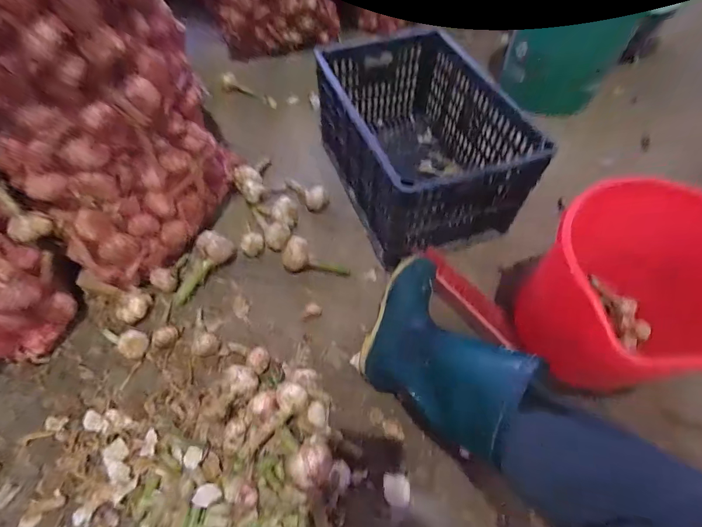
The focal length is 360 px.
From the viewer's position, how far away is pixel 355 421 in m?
0.575

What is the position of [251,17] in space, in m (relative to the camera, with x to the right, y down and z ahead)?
(-0.280, -0.693, 1.007)

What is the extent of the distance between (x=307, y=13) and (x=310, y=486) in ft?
3.915

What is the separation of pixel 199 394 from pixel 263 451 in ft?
0.457

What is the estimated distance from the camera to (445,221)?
2.161 feet

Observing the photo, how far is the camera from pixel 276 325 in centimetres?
65.1

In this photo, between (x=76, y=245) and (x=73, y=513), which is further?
(x=76, y=245)

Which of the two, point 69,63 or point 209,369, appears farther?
point 209,369

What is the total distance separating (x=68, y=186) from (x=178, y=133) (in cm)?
18.4

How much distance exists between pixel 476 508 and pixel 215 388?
0.432 meters

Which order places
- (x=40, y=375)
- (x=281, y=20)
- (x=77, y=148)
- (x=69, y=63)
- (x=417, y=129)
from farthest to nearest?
(x=281, y=20), (x=417, y=129), (x=40, y=375), (x=77, y=148), (x=69, y=63)

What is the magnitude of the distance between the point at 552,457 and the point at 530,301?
237 mm

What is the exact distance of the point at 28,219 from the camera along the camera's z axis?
0.517 meters

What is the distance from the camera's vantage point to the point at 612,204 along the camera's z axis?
1.900ft

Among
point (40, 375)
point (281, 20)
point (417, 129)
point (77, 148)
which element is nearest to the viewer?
point (77, 148)

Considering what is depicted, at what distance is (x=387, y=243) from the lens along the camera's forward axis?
0.659 metres

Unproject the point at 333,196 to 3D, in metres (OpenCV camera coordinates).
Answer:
(-0.038, -0.143, 0.756)

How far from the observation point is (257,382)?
0.573m

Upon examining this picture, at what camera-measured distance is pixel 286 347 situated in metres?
0.627

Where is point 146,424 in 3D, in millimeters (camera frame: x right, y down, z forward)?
(-313, 246, 547)

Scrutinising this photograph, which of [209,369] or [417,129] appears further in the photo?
[417,129]

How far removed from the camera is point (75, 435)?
54.4 cm

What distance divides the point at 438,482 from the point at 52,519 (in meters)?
0.542
